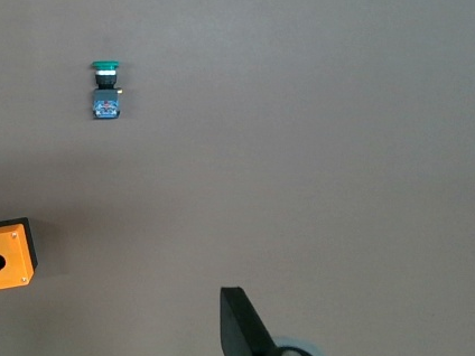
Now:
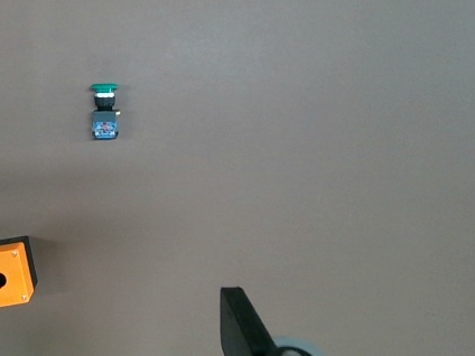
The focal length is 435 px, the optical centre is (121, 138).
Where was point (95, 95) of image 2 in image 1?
[96, 73]
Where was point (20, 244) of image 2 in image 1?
[20, 226]
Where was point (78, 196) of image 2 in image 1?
[79, 177]
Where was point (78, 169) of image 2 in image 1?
[79, 150]
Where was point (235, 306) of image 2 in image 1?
on the gripper
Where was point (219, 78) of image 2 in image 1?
[224, 56]
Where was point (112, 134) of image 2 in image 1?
[114, 114]
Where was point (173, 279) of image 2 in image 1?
[175, 261]
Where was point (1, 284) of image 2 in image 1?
[0, 266]
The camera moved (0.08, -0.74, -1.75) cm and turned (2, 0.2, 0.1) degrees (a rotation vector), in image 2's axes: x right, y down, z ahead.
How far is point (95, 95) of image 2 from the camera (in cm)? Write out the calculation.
Match in image 1: (96, 73)
Lens distortion: small
Without the rotation = (96, 73) rotated by (-2, -0.2, -0.1) degrees = (94, 88)
Parallax in y = 88 - 95 = -7 px, too small to triangulate
Depth by eye ≈ 61.1 cm
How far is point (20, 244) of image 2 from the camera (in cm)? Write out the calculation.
Match in image 1: (20, 226)
Lens distortion: small
Without the rotation = (20, 226) rotated by (-2, -0.2, -0.1) degrees = (18, 242)
Parallax in x = 18 - 20 = -2 px, too small to triangulate
Depth by eye ≈ 62.2 cm
